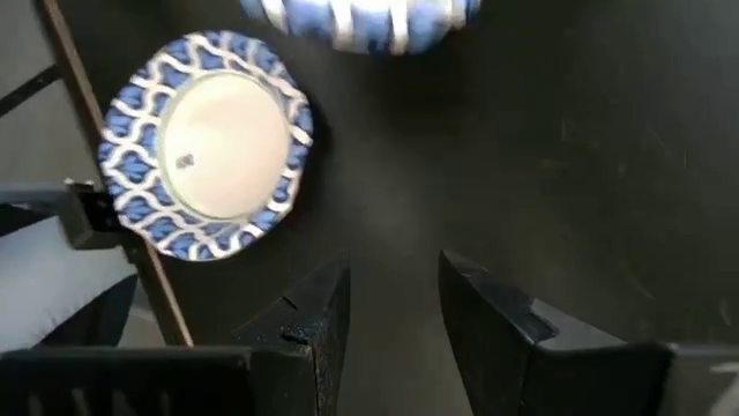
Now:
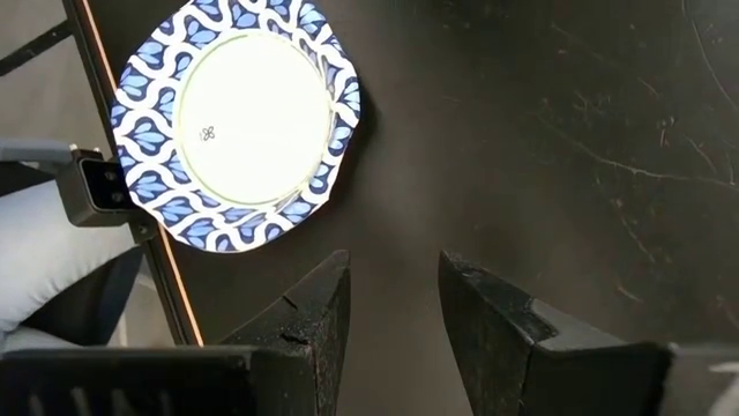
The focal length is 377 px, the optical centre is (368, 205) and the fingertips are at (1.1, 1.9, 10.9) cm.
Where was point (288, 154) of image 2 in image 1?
[255, 172]
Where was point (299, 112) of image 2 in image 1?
[263, 136]
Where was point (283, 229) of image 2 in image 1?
[254, 235]
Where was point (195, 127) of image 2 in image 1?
[176, 156]
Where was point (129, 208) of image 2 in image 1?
[119, 231]
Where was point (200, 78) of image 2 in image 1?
[176, 113]
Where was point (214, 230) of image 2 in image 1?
[195, 242]
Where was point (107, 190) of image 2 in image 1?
[101, 216]
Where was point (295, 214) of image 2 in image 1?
[263, 221]
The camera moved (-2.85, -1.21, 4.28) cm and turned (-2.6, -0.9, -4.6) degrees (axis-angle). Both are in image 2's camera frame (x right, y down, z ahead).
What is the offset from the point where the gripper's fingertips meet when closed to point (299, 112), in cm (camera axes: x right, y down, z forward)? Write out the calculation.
In image 1: (263, 136)
Lens distortion: small
Without the rotation = (263, 136) rotated by (2.6, 0.9, 4.6) degrees = (275, 110)
Disparity in x = 275 - 299 = -24 px
Pixels from centre = 275 - 368 = -93 px
Depth = (focal length * move right - pixels from centre * move ahead) / disparity = (377 * (-2.85) - (-93) * 4.28) / (-24) = (-1074.45 - (-398.04)) / (-24) = -676.41 / (-24) = 28.2 cm
Right of the camera = (x - centre x) * depth / focal length = (299 - 368) * 28.2 / 377 = -5.2 cm
Down from the camera = (y - centre y) * depth / focal length = (112 - 205) * 28.2 / 377 = -7.0 cm
Offset = (right, down, depth) - fingertips = (-5.2, -7.0, 28.2) - (1.1, 1.9, 10.9) = (-6.3, -8.9, 17.3) cm
Would closing now pinch that exact spot? no
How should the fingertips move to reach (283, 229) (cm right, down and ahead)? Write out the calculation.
In image 1: (254, 235)
Lens distortion: small
Without the rotation = (254, 235) rotated by (2.6, 0.9, 4.6) degrees = (259, 209)
Disparity in x = 259 - 283 = -24 px
Pixels from centre = 259 - 368 = -109 px
Depth = (focal length * move right - pixels from centre * move ahead) / disparity = (377 * (-2.85) - (-109) * 4.28) / (-24) = (-1074.45 - (-466.52)) / (-24) = -607.93 / (-24) = 25.3 cm
Right of the camera = (x - centre x) * depth / focal length = (283 - 368) * 25.3 / 377 = -5.7 cm
Down from the camera = (y - centre y) * depth / focal length = (229 - 205) * 25.3 / 377 = 1.6 cm
Offset = (right, down, depth) - fingertips = (-5.7, 1.6, 25.3) - (1.1, 1.9, 10.9) = (-6.8, -0.3, 14.4) cm
Would closing now pinch that exact spot? no
